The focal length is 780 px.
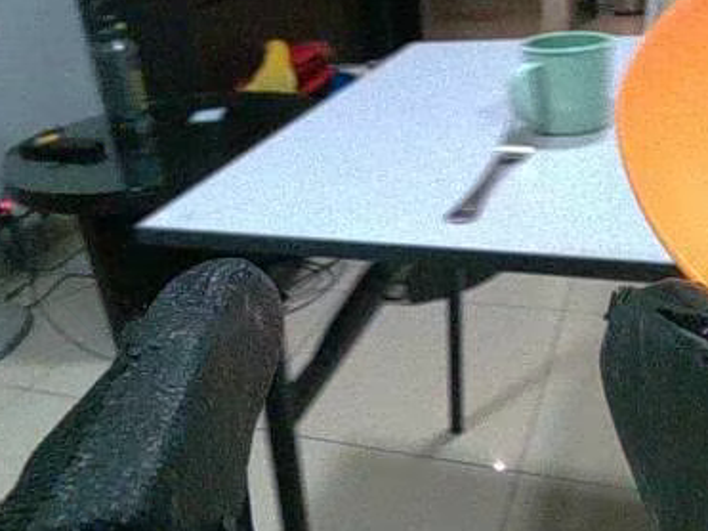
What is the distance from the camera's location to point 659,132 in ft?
0.714

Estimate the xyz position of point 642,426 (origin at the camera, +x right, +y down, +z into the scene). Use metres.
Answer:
(0.034, 0.019, 0.090)

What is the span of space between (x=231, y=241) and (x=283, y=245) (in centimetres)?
4.6

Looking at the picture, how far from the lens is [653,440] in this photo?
3.38 inches

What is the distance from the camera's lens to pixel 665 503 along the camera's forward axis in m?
0.084

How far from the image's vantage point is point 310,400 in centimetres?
76.1

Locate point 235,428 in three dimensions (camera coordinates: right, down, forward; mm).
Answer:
(-13, 18, 85)

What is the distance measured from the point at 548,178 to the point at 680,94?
1.281 ft

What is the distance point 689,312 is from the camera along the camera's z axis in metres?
0.081

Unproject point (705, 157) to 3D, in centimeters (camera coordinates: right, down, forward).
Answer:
(9.9, -3.0, 21.5)

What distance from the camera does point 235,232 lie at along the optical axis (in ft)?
1.968

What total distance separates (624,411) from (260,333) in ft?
0.150

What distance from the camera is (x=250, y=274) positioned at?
9.4 centimetres

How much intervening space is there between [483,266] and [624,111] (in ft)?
0.972

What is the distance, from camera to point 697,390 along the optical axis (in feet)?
0.248

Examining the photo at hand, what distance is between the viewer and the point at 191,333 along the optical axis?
78 millimetres
